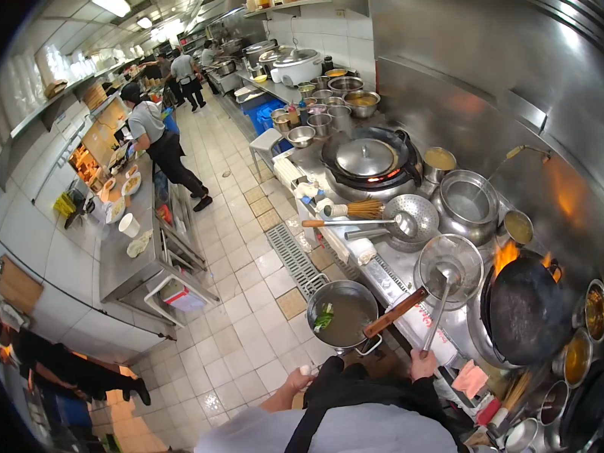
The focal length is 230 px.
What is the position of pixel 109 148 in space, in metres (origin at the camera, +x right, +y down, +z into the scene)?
(-2.365, -0.933, 1.974)

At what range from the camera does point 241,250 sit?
195.3cm

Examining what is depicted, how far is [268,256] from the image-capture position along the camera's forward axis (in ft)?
6.18

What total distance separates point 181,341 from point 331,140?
184.2 centimetres

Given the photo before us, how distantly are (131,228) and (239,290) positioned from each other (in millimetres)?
953

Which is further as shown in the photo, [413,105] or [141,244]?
[413,105]

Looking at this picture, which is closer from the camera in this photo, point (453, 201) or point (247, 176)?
point (453, 201)

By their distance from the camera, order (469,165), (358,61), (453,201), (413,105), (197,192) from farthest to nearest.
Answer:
(197,192) → (358,61) → (413,105) → (469,165) → (453,201)

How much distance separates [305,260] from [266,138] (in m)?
1.17

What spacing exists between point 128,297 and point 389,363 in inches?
70.95

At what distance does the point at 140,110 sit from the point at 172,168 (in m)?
0.79

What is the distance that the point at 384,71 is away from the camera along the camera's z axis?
1.29 meters

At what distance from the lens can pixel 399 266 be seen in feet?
2.98

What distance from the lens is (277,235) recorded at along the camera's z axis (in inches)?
77.64

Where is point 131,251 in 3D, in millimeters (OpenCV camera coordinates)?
(-1007, 144, 1091)

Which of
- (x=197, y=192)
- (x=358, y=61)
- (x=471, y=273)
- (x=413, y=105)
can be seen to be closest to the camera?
(x=471, y=273)

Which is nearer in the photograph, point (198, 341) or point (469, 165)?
point (469, 165)

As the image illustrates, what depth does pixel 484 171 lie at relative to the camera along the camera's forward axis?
1090 mm

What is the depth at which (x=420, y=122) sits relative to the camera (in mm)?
1252

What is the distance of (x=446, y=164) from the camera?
1019 mm

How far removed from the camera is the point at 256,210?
214.9 centimetres

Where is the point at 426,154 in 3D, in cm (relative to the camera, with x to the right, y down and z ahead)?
(65.4, -38.4, 106.0)

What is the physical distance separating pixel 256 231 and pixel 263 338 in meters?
0.93
